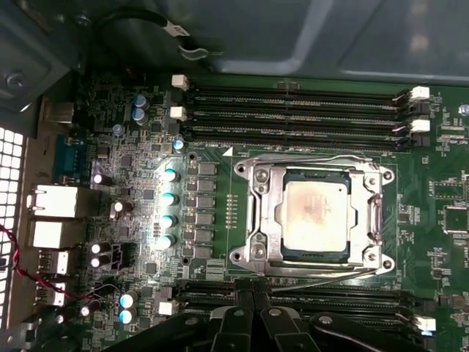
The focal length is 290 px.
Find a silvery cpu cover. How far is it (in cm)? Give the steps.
Pixel: (258, 213)
Edge pixels: (247, 216), (381, 218)
Size in the image = sqrt((381 - 247)**2 + (218 - 216)**2) = 134 px
Actual size ~ 8.3 cm
Distance = focal length * actual size / size in the image = 290 * 8.3 / 134 = 18.0 cm
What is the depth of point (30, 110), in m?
0.155
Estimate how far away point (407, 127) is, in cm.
17.6
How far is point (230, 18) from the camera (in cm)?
14.5
